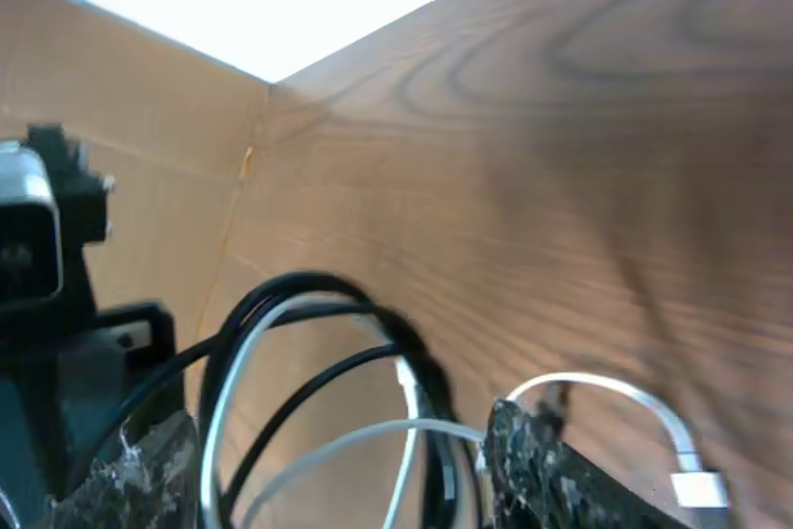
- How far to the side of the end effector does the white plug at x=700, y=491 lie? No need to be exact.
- Right: 162 millimeters
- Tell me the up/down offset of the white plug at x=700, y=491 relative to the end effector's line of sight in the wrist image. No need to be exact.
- Down: 105 millimeters
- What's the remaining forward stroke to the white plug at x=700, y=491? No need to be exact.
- 86 millimeters
